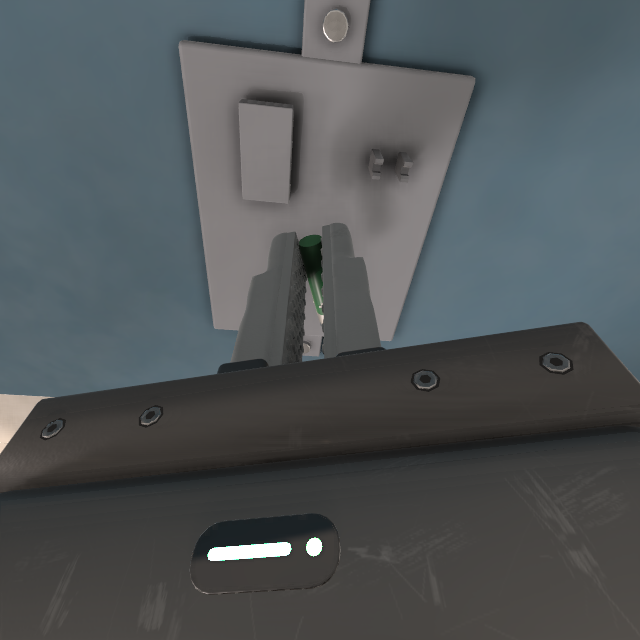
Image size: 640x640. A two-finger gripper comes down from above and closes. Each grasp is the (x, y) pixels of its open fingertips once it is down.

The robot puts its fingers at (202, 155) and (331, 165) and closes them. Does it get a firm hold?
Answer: Yes

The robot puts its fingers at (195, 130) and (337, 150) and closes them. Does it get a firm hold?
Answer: Yes

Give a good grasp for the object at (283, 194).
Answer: [[216, 146], [316, 158]]

